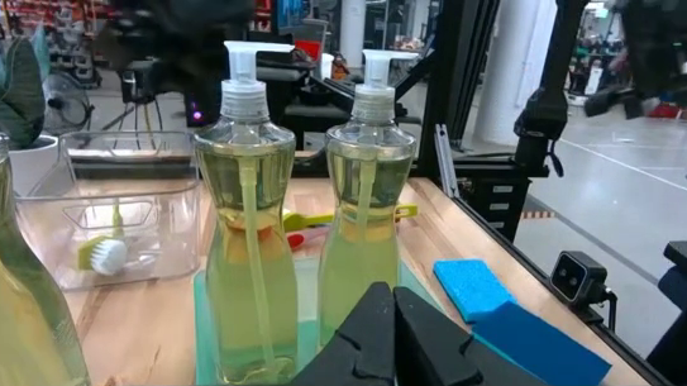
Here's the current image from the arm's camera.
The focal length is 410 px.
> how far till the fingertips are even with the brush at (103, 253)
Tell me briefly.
About 0.288 m.
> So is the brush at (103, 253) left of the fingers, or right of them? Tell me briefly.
Left!
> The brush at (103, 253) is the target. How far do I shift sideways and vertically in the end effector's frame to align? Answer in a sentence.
The gripper should go 0.275 m to the left and 0.109 m down.
